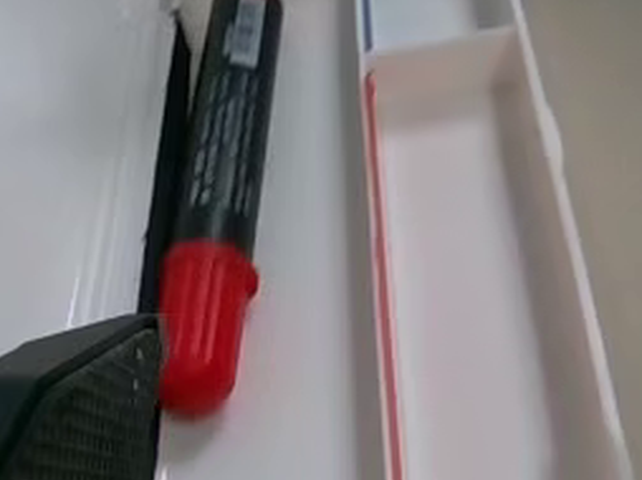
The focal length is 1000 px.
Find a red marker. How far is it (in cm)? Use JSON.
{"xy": [211, 276], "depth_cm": 19.6}
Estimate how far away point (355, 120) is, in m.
0.236
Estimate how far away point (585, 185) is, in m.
0.220
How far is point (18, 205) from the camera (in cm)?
19.2
